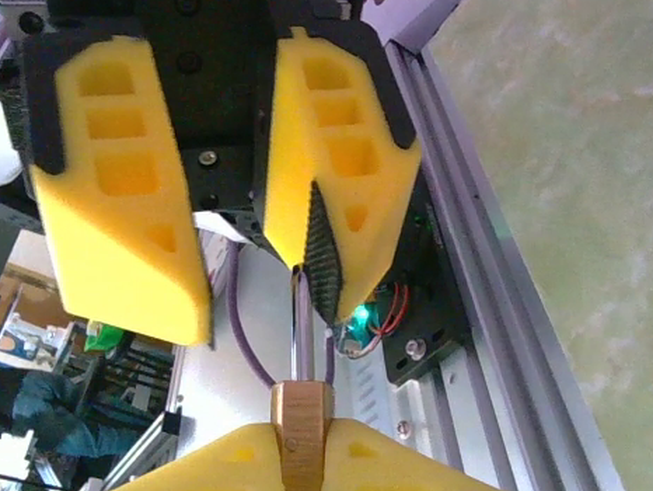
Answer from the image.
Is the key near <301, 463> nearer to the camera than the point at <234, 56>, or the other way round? the key near <301, 463>
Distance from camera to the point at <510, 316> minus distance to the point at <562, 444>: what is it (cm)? ~6.0 cm
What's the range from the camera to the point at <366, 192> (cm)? ~10.8 cm
